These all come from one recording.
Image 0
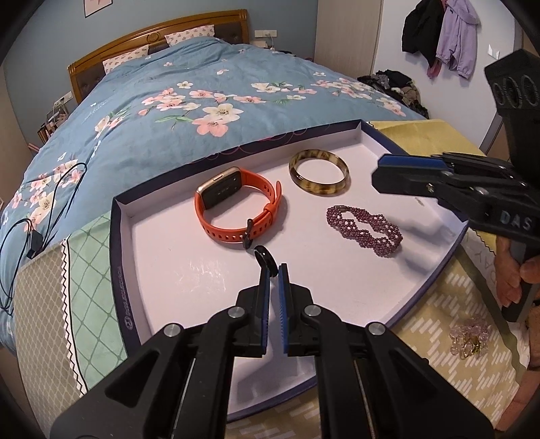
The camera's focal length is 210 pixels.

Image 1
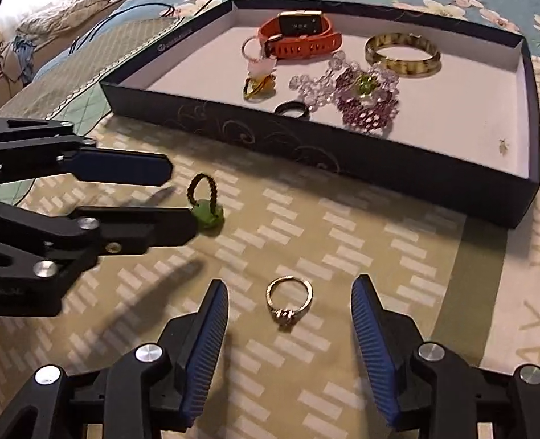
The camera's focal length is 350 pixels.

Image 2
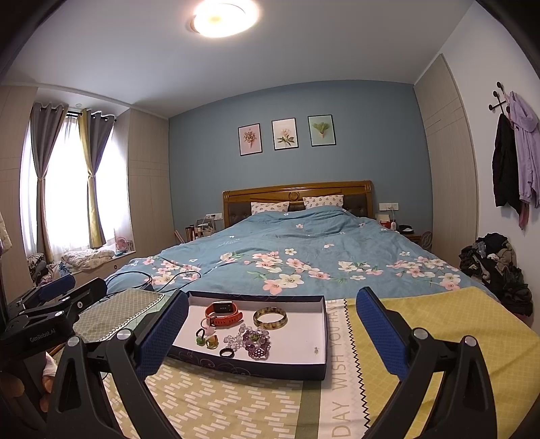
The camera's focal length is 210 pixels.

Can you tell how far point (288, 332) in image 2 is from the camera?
32.2 cm
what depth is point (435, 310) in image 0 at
12.0 cm
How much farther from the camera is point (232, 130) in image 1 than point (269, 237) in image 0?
3.4 cm
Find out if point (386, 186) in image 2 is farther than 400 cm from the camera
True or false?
False
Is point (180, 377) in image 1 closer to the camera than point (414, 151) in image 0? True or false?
True
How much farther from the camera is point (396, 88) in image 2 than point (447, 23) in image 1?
160.4 cm
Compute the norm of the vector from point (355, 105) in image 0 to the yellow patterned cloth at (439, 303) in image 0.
59.8 cm
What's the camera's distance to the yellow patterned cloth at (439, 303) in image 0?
12.3 cm
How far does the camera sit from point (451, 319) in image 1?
12.1 cm
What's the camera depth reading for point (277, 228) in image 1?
16.5 cm
